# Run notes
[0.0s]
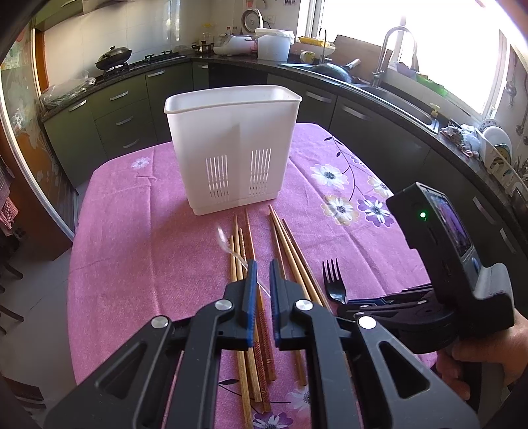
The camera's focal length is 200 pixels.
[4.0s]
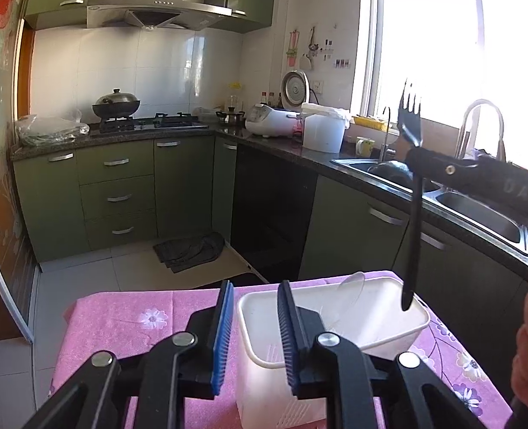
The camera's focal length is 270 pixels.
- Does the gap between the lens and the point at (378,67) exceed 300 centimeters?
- no
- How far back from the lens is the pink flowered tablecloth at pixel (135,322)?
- 31.9 centimeters
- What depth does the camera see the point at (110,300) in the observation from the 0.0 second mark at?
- 18.5 centimeters
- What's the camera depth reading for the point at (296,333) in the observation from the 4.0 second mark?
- 8.1 centimeters
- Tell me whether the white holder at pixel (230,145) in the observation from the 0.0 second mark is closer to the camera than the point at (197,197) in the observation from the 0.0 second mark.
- yes
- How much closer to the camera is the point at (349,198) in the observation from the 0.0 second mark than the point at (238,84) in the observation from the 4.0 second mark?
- 170.6 centimeters
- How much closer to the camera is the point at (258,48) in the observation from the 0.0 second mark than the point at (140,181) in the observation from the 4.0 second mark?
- 53.6 centimeters
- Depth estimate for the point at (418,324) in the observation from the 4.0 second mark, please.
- 17.0 centimeters
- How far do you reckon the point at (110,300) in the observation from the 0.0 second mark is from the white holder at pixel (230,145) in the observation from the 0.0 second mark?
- 24.0 centimeters
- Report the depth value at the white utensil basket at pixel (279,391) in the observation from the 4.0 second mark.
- 14.8 centimeters
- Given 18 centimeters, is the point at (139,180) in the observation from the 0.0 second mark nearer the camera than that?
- no
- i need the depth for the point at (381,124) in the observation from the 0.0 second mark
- 58.0 centimeters
